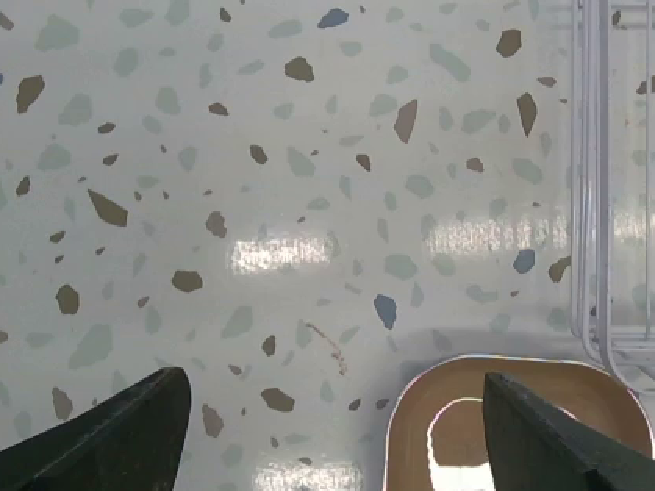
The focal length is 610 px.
Q: How far is the spot at x=555, y=315 from me, looking through this camera, in centimetres?
A: approx. 35.8cm
Q: How far is the spot at x=163, y=97 from where the picture was taken, in centimetres?
A: approx. 39.4cm
Q: What's the depth of the spot at x=189, y=47 in this frame, in centimetres?
A: approx. 39.6cm
Q: please estimate depth for the spot at x=529, y=316
[centimetres]
A: approx. 36.0cm
Q: Tell me the distance between the camera and the spot at x=469, y=433. [centimetres]
A: approx. 34.7cm
Q: Is the camera more than 22cm away from the spot at x=263, y=108? Return a boolean.
A: true
Q: How far off is the spot at x=163, y=97 from the spot at x=555, y=315, in centimetres?
A: approx. 27.8cm
Q: Guess how far the spot at x=305, y=372 is from the lens. [centimetres]
A: approx. 36.9cm
